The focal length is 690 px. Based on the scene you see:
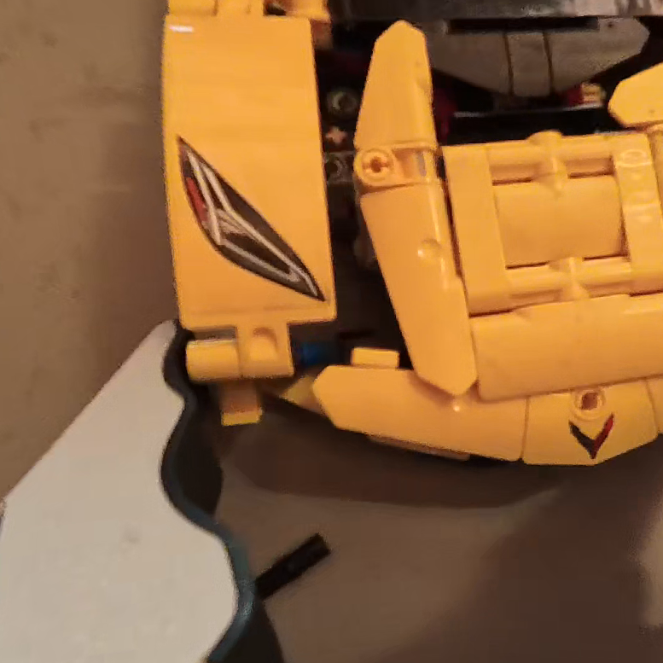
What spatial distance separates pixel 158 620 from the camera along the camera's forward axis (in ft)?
0.249

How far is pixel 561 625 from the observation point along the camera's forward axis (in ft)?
0.441

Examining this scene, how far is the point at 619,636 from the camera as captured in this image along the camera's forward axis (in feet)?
0.434

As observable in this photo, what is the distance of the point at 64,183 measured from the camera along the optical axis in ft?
0.584

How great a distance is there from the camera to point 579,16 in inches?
5.17
